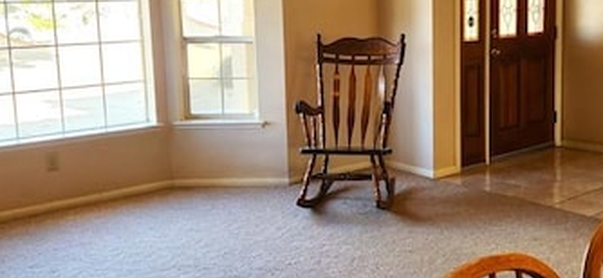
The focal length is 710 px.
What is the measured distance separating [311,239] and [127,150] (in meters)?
1.58

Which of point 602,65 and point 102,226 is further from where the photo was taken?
point 602,65

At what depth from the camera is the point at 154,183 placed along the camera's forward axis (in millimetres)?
4917

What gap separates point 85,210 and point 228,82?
1214mm

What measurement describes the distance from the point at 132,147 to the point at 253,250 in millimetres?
1474

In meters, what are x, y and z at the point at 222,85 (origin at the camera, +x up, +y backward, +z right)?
(0.37, -4.94, -0.53)

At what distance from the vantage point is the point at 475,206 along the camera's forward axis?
4190 mm

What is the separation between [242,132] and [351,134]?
29.8 inches

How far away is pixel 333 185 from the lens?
4.81m

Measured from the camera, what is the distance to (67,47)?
4578 millimetres

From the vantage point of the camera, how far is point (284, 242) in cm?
377

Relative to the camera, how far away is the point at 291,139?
492cm

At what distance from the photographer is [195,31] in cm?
486

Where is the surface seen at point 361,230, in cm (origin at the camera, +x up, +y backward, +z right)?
(-50, -390, 34)

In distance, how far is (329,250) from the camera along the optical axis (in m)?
3.63

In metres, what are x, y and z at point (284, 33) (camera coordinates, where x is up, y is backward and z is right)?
(0.70, -4.74, -0.11)

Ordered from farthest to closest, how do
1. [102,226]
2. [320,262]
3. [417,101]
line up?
[417,101] > [102,226] > [320,262]

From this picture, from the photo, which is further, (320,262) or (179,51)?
(179,51)

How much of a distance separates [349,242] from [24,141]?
2084 millimetres

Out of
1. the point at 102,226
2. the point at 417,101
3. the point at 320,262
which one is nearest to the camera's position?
the point at 320,262

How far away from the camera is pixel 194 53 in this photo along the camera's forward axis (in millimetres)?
4891

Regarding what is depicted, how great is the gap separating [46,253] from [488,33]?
3218 mm

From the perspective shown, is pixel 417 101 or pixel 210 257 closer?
pixel 210 257
